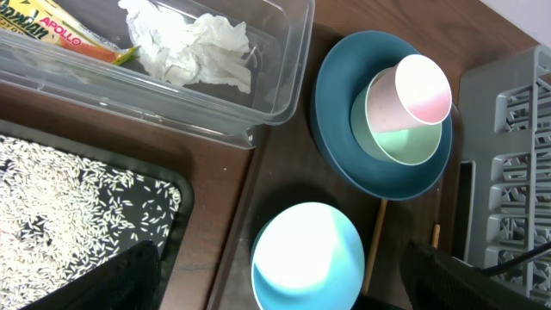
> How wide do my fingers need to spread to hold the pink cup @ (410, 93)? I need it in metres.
~0.088 metres.
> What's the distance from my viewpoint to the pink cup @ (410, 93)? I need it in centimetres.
~30.5 centimetres.
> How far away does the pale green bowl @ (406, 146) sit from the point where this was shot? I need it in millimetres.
~342 millimetres.
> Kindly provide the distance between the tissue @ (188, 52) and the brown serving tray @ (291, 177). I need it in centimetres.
~16.8 centimetres.
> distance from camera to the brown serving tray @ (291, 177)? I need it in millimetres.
~320 millimetres.
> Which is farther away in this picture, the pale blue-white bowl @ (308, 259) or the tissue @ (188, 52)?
The pale blue-white bowl.
